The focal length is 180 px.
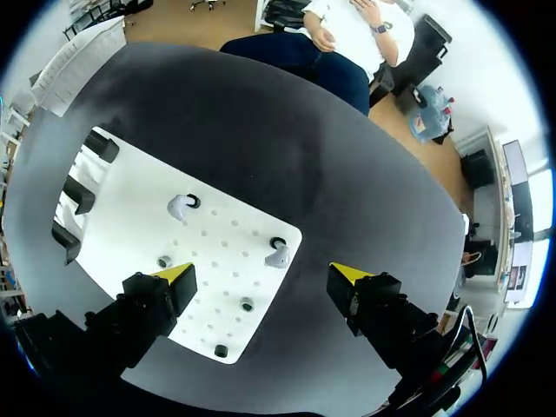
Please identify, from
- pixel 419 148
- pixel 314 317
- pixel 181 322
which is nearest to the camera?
pixel 181 322

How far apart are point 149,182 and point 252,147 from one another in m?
0.108

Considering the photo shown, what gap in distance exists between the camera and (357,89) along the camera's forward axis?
0.508 meters

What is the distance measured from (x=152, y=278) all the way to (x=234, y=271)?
0.090 meters

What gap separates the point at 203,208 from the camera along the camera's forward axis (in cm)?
15.4

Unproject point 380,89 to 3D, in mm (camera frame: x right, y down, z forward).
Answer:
(461, -461, 542)

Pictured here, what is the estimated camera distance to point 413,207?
19.7cm

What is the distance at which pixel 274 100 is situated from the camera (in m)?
0.192

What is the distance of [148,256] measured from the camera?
139 millimetres

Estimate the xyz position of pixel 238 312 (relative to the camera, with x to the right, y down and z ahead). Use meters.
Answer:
(-0.026, 0.098, 0.142)

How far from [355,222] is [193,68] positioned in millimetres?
286

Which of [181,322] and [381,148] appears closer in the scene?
[181,322]

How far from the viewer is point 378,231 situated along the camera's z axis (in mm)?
181

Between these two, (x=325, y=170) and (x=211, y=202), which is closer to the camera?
(x=211, y=202)

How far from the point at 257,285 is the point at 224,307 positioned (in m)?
0.037

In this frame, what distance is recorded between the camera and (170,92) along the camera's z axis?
17.7cm

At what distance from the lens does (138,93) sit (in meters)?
0.172

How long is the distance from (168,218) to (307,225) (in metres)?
0.130

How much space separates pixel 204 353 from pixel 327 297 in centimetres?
13.8

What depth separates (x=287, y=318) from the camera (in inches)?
5.98

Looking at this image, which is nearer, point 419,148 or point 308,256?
point 308,256

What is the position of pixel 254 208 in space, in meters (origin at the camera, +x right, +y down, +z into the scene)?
(-0.011, 0.005, 0.160)

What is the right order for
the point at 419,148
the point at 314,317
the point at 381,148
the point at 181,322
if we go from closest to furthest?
the point at 181,322
the point at 314,317
the point at 381,148
the point at 419,148
